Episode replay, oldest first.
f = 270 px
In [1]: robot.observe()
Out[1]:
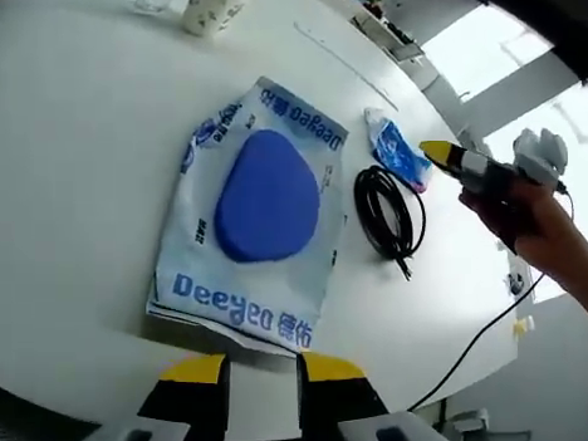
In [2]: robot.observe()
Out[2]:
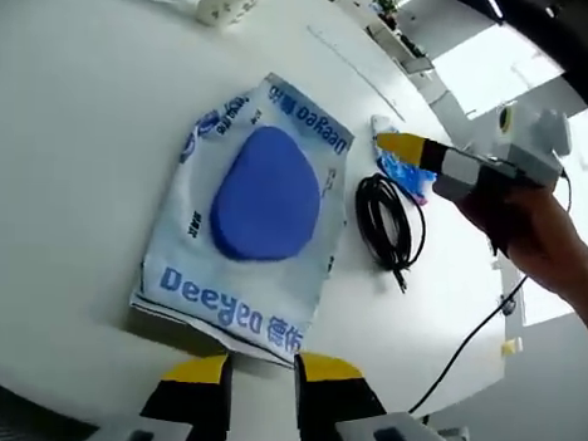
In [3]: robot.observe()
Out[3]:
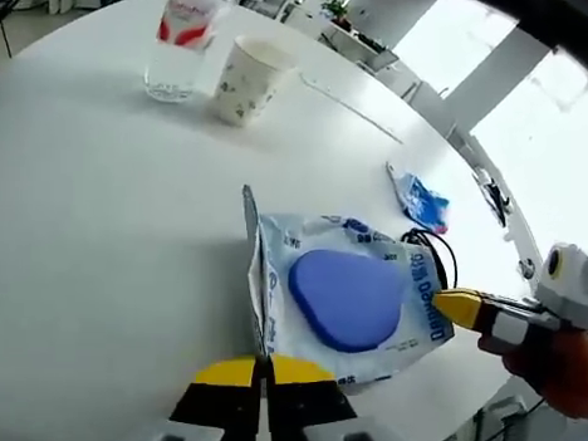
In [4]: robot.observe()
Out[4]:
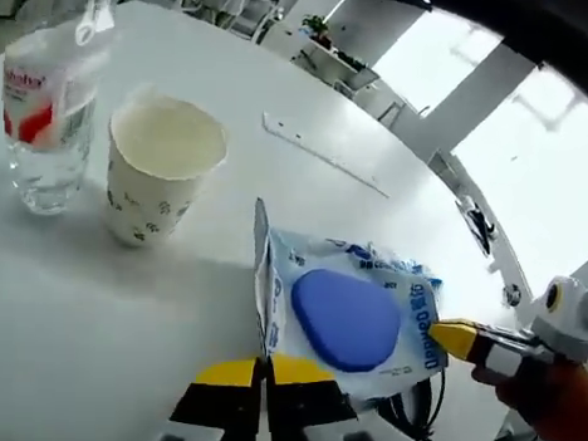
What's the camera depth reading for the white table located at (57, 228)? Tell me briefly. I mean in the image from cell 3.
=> Estimated at 11.3 centimetres.
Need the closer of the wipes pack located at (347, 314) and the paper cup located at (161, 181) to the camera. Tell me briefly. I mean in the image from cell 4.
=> The paper cup sits closer.
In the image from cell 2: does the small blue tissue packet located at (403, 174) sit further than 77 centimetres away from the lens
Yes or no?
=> No.
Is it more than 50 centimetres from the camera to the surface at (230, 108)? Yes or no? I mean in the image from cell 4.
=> No.
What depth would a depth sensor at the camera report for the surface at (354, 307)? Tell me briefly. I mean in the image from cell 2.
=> About 20.8 centimetres from the camera.
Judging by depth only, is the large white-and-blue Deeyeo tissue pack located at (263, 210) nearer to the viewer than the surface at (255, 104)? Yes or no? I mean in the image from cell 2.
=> Yes.
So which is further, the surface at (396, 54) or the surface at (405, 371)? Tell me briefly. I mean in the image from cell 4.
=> Farther: the surface at (396, 54)
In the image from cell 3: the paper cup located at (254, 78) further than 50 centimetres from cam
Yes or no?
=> No.
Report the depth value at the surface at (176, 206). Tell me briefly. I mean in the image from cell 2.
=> 12.9 centimetres, roughly.
